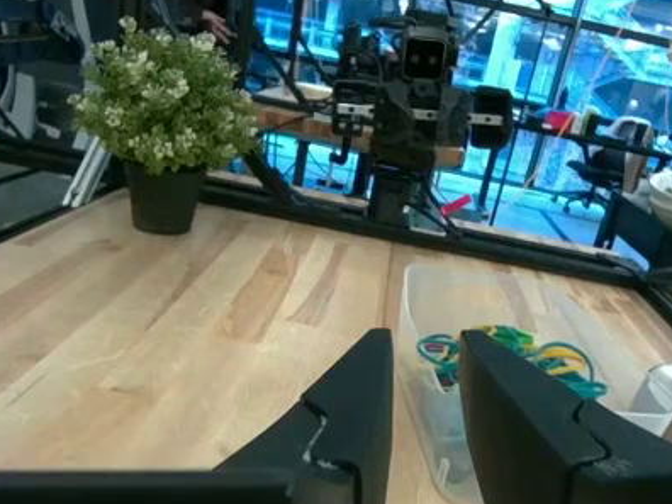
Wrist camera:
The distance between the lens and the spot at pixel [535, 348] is 402 mm.
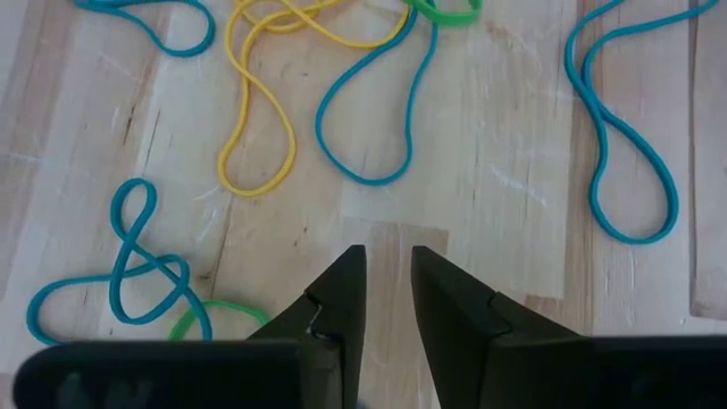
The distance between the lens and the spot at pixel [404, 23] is 157 mm.
